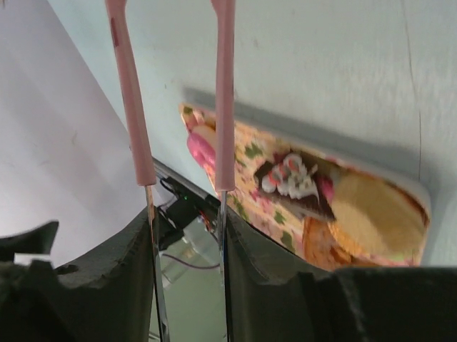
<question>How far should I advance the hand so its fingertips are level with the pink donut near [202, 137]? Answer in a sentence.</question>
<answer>The pink donut near [202, 137] lies ahead of the gripper tips, along the gripper axis, by 0.194 m.</answer>
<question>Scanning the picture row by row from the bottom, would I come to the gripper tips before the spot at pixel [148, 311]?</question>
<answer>No.</answer>
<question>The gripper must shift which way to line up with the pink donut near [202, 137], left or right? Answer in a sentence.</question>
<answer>In the photo, the pink donut near [202, 137] is found to the right of the gripper.</answer>
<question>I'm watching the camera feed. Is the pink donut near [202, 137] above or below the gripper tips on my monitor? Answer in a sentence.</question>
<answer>The pink donut near [202, 137] appears above the gripper tips in the picture.</answer>
